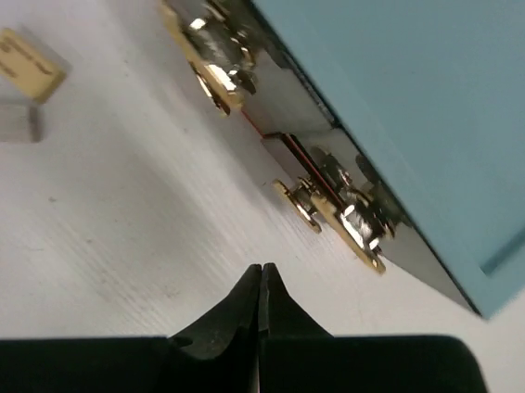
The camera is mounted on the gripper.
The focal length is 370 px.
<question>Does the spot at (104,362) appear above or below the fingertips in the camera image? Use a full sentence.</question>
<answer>The spot at (104,362) appears below the fingertips in the camera image.</answer>
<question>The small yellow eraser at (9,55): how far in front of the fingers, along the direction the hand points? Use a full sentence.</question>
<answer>The approach depth from the fingertips to the small yellow eraser at (9,55) is about 110 millimetres.</answer>
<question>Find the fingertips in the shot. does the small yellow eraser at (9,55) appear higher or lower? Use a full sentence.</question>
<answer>The small yellow eraser at (9,55) is higher in the shot.</answer>
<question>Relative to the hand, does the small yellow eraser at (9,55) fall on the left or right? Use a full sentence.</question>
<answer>Measured against the claw, the small yellow eraser at (9,55) lies left.</answer>
